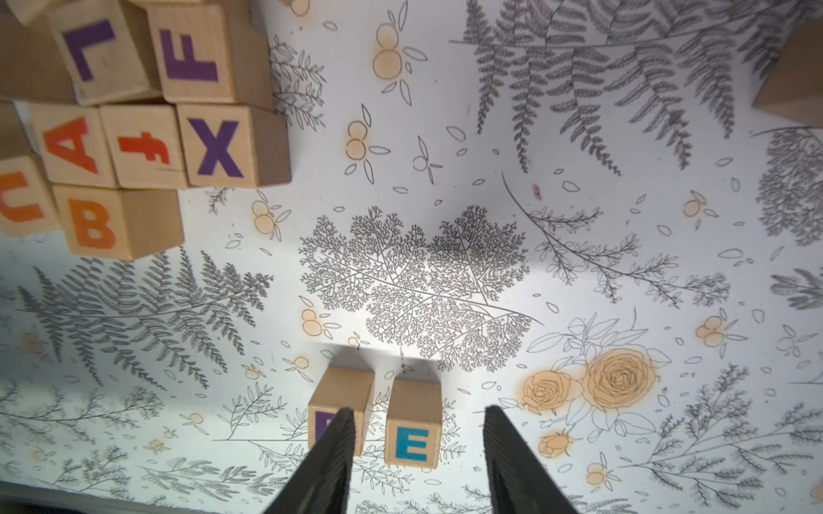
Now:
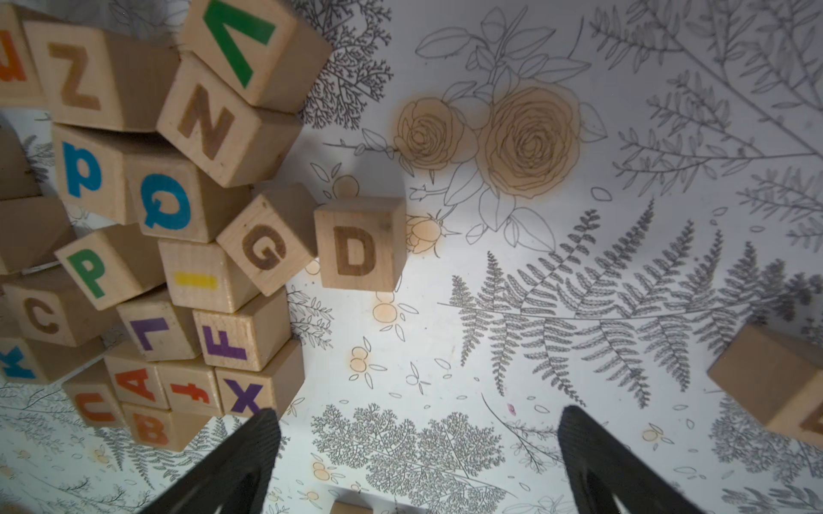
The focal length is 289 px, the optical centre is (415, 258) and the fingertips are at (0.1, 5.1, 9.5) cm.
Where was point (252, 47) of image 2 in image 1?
out of view
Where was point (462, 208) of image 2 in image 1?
out of view
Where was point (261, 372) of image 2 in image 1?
[236, 103]
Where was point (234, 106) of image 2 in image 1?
out of view
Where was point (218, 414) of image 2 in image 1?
[181, 182]
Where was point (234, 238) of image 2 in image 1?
out of view
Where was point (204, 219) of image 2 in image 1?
out of view
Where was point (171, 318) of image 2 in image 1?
[117, 19]
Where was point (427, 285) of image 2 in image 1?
[437, 16]
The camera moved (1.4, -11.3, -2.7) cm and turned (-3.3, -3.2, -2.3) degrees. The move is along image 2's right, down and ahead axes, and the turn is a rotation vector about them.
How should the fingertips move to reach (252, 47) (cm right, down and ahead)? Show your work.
In image 1: out of view, so can't triangulate
Depth ≈ 8.9 cm
Right of the camera ≈ -5.1 cm
Down from the camera ≈ -6.1 cm
From the fingertips = (right, down, depth) - fingertips = (-5.1, -6.1, 8.9) - (0.1, 5.1, 9.5) = (-5.2, -11.2, -0.6) cm
Is that point where the fingertips would close? no
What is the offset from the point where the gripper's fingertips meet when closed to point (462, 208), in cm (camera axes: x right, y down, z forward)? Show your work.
In image 1: out of view, so can't triangulate
Depth ≈ 12.7 cm
Right of the camera = (x - centre x) · depth / focal length = (462 - 415) · 12.7 / 289 = 2.1 cm
Down from the camera = (y - centre y) · depth / focal length = (208 - 258) · 12.7 / 289 = -2.2 cm
From the fingertips = (right, down, depth) - fingertips = (2.1, -2.2, 12.7) - (0.1, 5.1, 9.5) = (2.0, -7.3, 3.2) cm
Is that point where the fingertips would close? no
